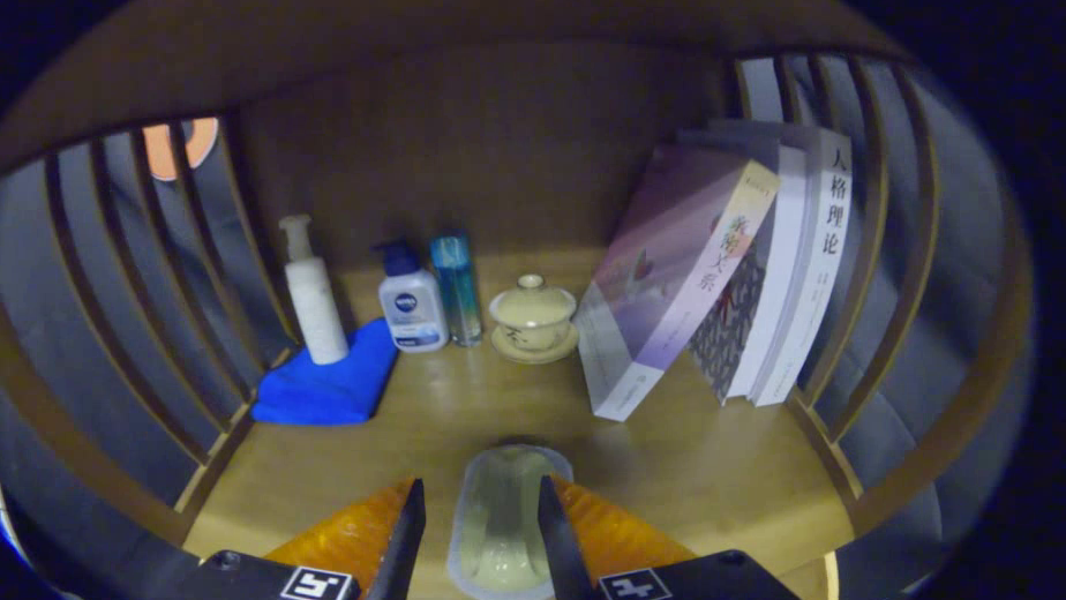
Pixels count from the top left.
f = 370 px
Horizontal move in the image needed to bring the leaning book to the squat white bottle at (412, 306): left.
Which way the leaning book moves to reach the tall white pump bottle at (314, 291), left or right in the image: left.
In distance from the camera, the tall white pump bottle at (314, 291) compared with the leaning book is farther.
